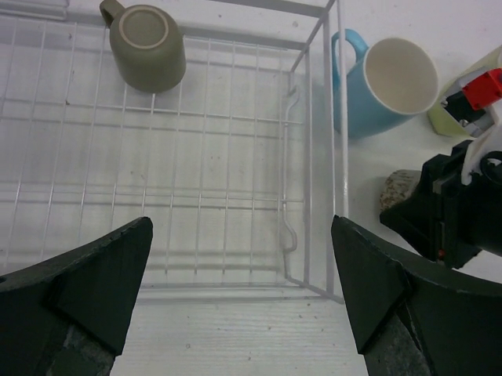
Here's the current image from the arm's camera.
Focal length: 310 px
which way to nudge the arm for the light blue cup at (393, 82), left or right right
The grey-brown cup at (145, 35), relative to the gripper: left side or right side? left
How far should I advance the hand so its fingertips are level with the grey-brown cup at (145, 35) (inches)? 7.3 inches
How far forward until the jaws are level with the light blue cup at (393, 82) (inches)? 8.8 inches
